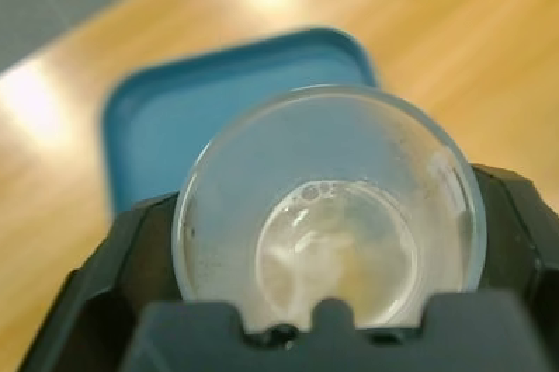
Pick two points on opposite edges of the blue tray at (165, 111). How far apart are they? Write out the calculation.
Real size ≈ 16.4 cm
Edge pixels: (106, 158), (344, 32)
Size in the image = √((344 - 106)² + (158 - 32)²) = 269 px
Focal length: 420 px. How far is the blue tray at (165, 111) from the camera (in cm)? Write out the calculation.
Depth = focal length × real size / size in the image = 420 × 16.4 / 269 = 25.6 cm
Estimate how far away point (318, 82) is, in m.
0.26
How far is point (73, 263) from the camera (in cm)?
23.9
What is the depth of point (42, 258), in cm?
24.2
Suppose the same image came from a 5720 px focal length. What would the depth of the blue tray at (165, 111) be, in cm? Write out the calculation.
Depth = focal length × real size / size in the image = 5720 × 16.4 / 269 = 348.7 cm
